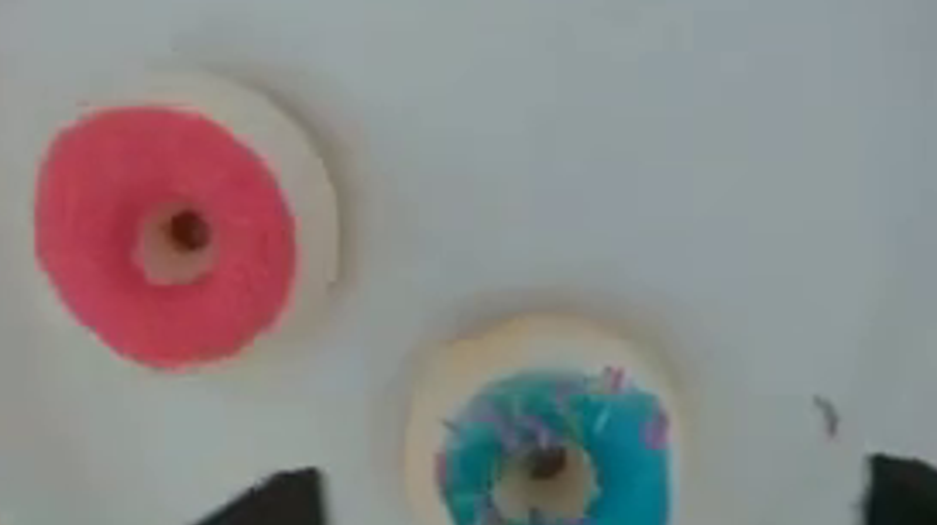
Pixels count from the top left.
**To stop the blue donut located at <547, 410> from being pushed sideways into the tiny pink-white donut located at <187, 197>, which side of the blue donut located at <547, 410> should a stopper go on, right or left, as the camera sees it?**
Left

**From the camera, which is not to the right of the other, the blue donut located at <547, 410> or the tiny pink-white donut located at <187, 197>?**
The tiny pink-white donut

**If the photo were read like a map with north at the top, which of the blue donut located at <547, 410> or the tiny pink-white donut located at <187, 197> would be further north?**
The tiny pink-white donut

